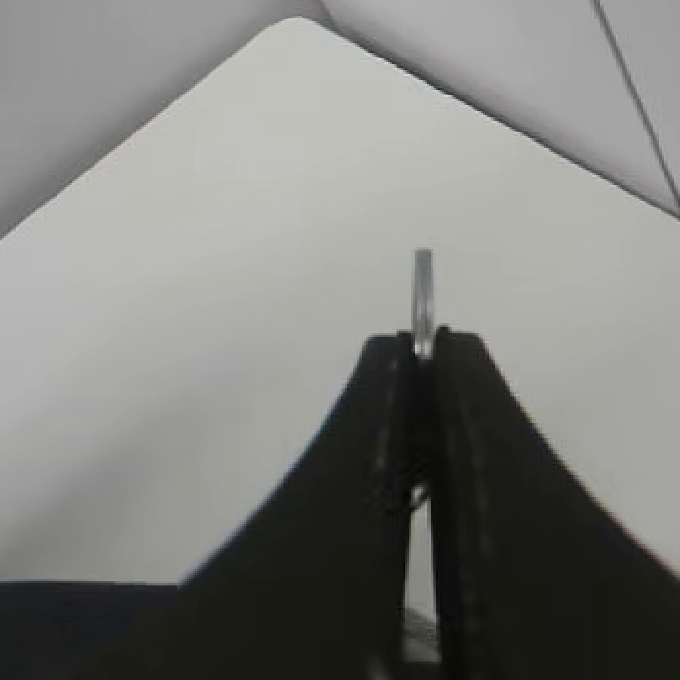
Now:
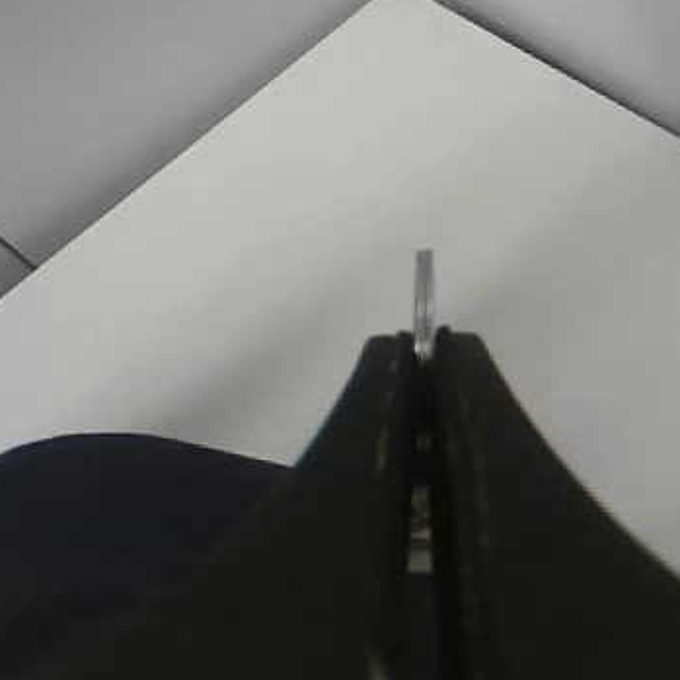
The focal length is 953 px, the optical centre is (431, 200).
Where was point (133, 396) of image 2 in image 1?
[8, 459]
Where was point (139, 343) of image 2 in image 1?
[15, 400]
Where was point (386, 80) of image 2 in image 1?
[282, 113]
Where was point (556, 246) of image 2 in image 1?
[462, 283]
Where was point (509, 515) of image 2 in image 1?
on the gripper
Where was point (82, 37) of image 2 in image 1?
out of view
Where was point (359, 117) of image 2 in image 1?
[254, 151]
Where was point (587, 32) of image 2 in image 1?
[487, 61]
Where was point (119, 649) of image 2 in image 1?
on the gripper
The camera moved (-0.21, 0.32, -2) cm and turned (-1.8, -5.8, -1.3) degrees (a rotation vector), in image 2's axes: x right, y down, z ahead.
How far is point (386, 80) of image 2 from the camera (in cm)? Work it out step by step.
In image 1: (282, 113)
Lens distortion: small
Without the rotation = (282, 113) rotated by (1.8, 5.8, 1.3) degrees = (382, 82)
Shift in x = 382 − 386 = -4 px, too small to triangulate
Depth ≈ 66.5 cm
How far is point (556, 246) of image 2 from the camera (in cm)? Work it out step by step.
In image 1: (462, 283)
Lens distortion: small
Without the rotation = (462, 283) rotated by (1.8, 5.8, 1.3) degrees = (557, 255)
Shift in y = 255 − 246 = 9 px, too small to triangulate
Depth ≈ 46.0 cm
